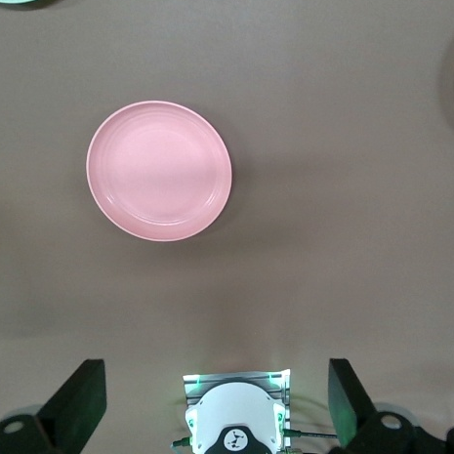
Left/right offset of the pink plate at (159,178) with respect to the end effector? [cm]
Left by 10.9 cm
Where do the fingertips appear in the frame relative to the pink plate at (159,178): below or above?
Below
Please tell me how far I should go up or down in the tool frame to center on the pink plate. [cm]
Up by 9.4 cm
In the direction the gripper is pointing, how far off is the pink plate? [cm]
38.7 cm
